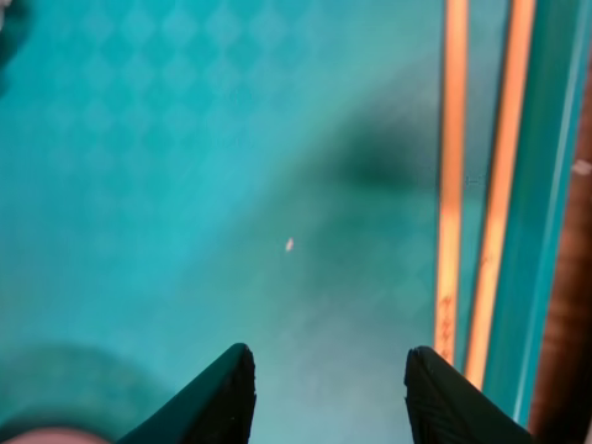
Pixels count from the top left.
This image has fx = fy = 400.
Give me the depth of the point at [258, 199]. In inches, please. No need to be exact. approx. 6 inches
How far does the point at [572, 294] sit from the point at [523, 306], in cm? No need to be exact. approx. 2 centimeters
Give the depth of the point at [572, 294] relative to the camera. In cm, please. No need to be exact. approx. 14 centimeters
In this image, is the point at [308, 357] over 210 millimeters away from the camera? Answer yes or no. no
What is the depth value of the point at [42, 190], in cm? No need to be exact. approx. 18 centimeters
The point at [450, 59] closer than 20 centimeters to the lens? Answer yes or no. yes
